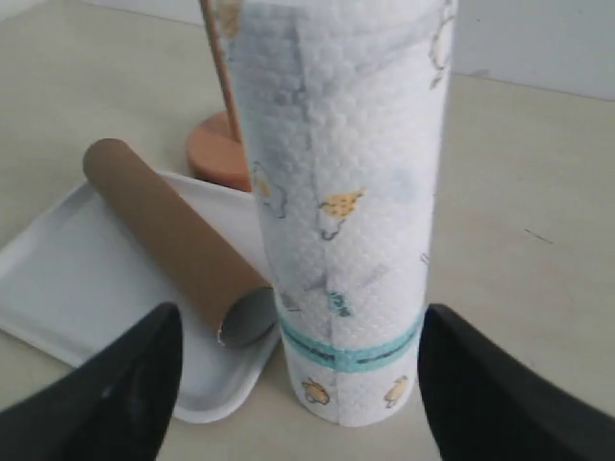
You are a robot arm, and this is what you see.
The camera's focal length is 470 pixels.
Which way should the camera pan to push the tray at pixel (80,280) out of the frame as quickly as possible: left or right?
[1] right
[2] left

1

To tow the tray at pixel (80,280) toward the nearer side edge of the picture, do you pull it right?
[1] yes
[2] no

2

